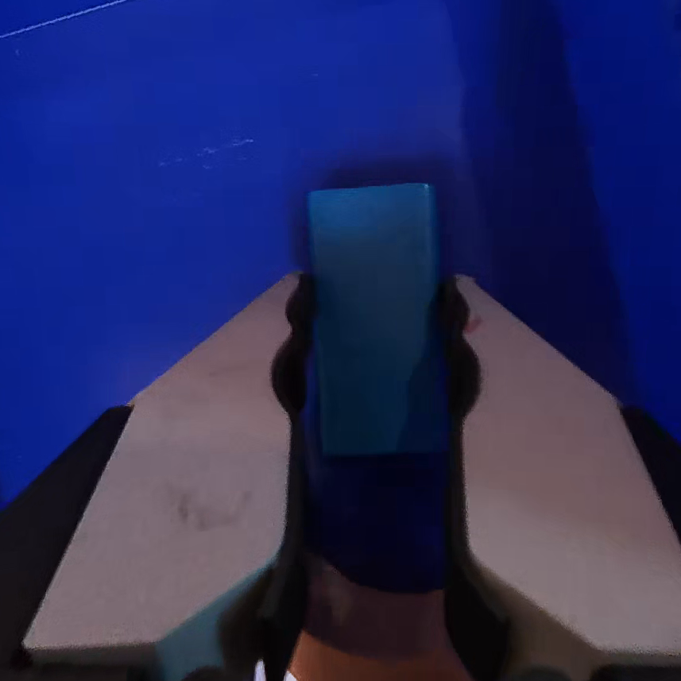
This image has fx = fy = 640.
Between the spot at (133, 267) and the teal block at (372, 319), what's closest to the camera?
The teal block at (372, 319)
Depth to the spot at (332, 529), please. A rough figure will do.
~16 cm
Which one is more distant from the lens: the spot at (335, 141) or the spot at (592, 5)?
The spot at (335, 141)
